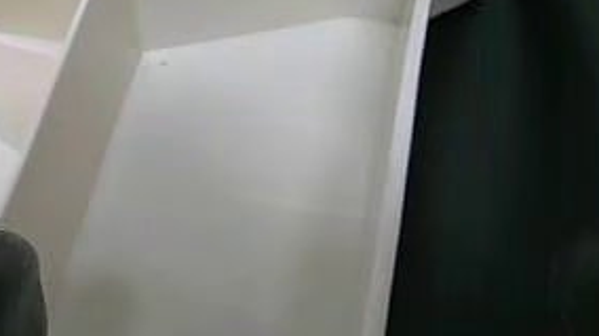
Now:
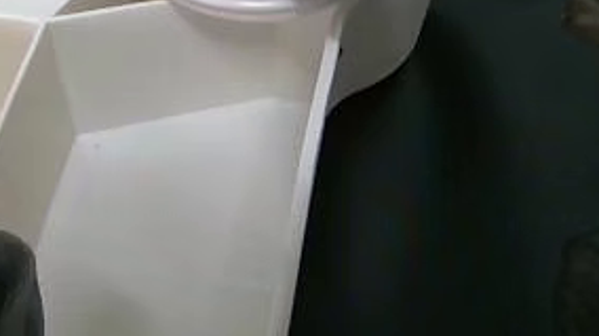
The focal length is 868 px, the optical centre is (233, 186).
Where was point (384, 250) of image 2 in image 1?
[461, 185]
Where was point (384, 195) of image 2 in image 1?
[461, 127]
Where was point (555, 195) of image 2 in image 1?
out of view
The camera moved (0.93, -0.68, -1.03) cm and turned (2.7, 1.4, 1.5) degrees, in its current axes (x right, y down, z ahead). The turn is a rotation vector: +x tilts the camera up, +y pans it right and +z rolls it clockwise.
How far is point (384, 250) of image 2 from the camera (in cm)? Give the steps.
Same point in image 1: (461, 185)
Lens distortion: small
Corrected for the turn = (461, 185) rotated by (-2.7, -1.4, -1.5) degrees = (439, 220)
Parallax in x = 439 - 384 = 55 px
Pixels from centre = 439 - 233 = 206 px
Depth = (focal length × move right - pixels from centre × move ahead) / parallax = (868 × 0.93 - 206 × (-1.03)) / 55 = (807.24 - (-212.18)) / 55 = 1019.42 / 55 = 18.5 cm
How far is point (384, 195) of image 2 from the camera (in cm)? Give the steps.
Same point in image 1: (461, 127)
Lens distortion: small
Corrected for the turn = (461, 127) rotated by (-2.7, -1.4, -1.5) degrees = (437, 163)
Parallax in x = 437 - 384 = 53 px
Pixels from centre = 437 - 233 = 204 px
Depth = (focal length × move right - pixels from centre × move ahead) / parallax = (868 × 0.93 - 204 × (-1.03)) / 53 = (807.24 - (-210.12)) / 53 = 1017.36 / 53 = 19.2 cm
